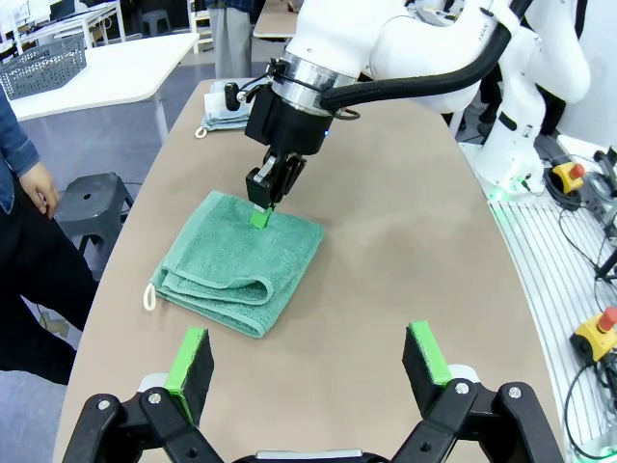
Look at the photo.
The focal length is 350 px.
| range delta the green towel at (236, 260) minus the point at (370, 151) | -18.3 cm |
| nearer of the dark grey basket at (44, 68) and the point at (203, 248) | The point at (203, 248) |
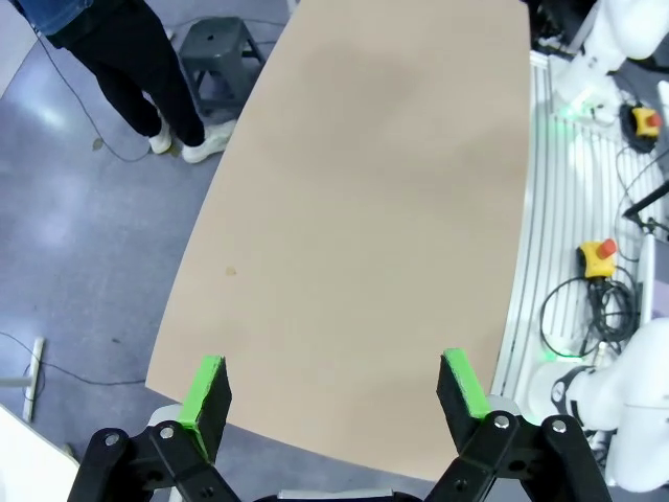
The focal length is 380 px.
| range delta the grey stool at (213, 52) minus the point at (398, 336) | 76.2 cm |
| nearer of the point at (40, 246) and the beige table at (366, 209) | The beige table at (366, 209) |
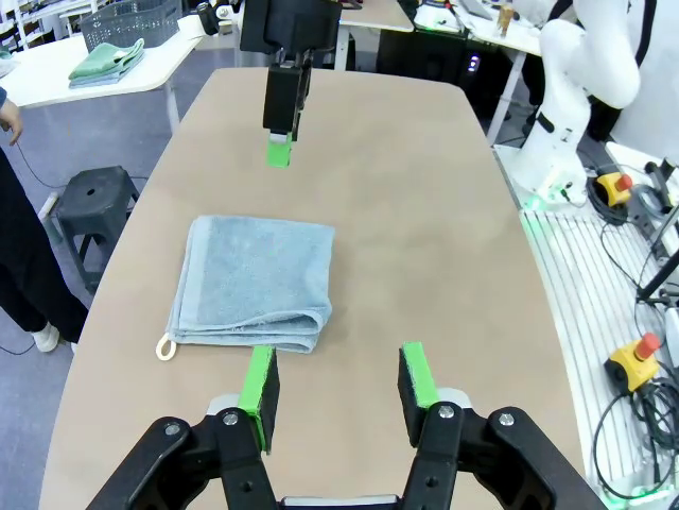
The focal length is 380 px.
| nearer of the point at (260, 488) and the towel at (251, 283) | The point at (260, 488) |
